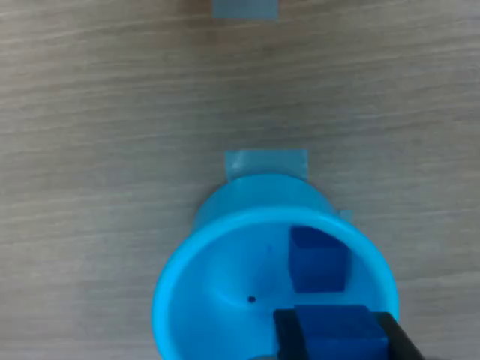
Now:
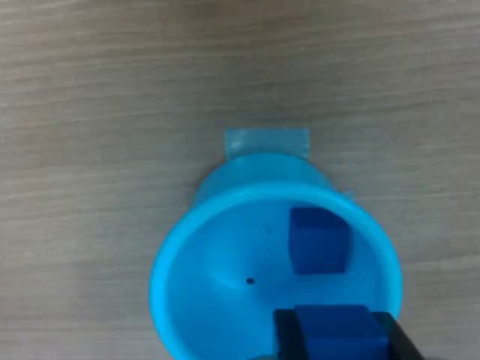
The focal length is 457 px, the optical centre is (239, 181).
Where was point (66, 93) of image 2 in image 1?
[71, 118]
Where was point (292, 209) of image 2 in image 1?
[291, 230]
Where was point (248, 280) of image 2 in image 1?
[250, 299]
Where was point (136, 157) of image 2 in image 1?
[139, 179]
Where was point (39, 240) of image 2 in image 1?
[44, 261]
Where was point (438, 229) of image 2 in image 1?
[436, 247]
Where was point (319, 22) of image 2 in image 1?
[316, 47]
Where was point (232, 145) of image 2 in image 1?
[233, 166]
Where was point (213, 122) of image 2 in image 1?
[214, 144]
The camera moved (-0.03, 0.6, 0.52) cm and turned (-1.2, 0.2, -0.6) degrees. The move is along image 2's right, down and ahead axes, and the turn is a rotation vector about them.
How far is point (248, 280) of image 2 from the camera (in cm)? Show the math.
Match in image 1: (250, 299)
Lens distortion: small
Corrected for the turn = (250, 299) rotated by (1.2, -0.2, 0.6) degrees = (247, 289)
Disparity in y = 289 − 280 = 9 px, too small to triangulate
Estimated depth ≈ 25.6 cm
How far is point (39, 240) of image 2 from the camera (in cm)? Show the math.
Match in image 1: (44, 261)
Lens distortion: small
Corrected for the turn = (44, 261) rotated by (1.2, -0.2, 0.6) degrees = (42, 249)
Disparity in y = 249 − 240 = 9 px, too small to triangulate
Estimated depth ≈ 25.8 cm
